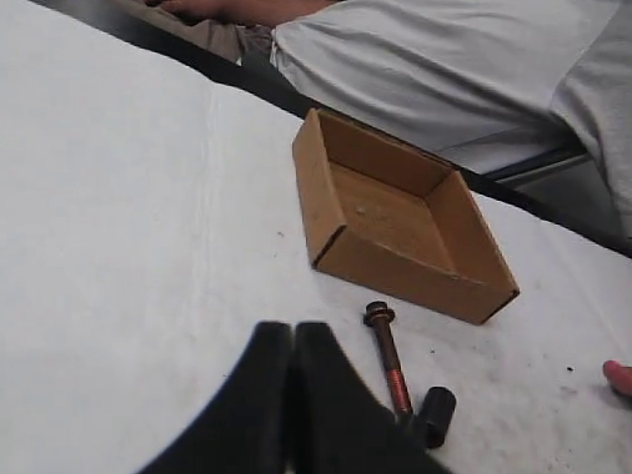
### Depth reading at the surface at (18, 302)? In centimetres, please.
Approximately 27.2 cm.

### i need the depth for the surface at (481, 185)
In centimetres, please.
Around 68.1 cm.

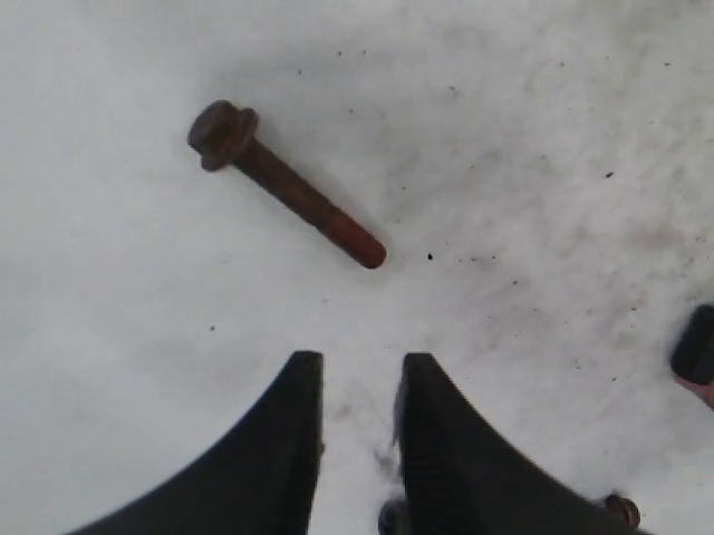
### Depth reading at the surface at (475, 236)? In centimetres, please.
Approximately 19.2 cm.

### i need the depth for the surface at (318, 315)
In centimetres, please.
Around 19.1 cm.

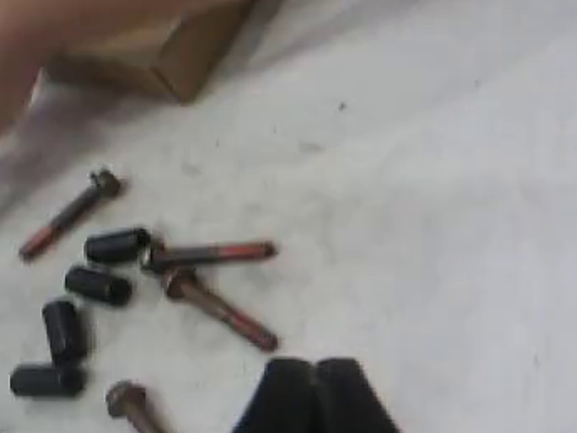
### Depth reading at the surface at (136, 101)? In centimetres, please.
Approximately 50.6 cm.

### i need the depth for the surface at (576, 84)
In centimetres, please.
Around 38.0 cm.

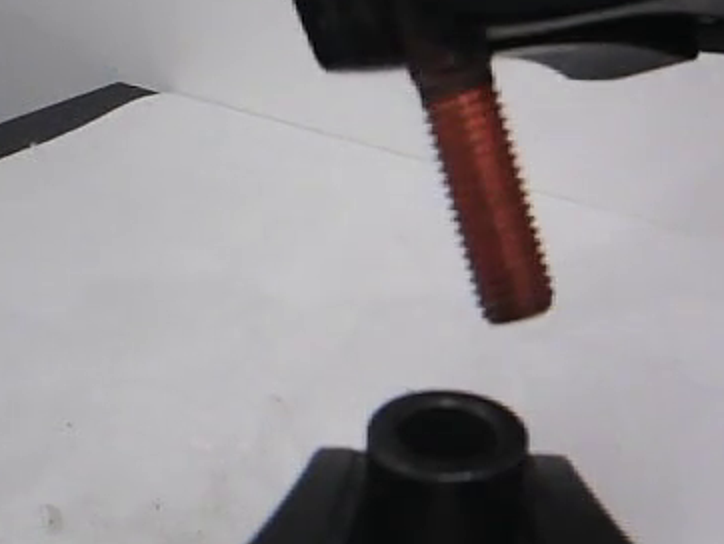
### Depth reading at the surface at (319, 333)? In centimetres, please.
Approximately 52.3 cm.

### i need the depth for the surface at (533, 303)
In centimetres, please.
Around 10.5 cm.

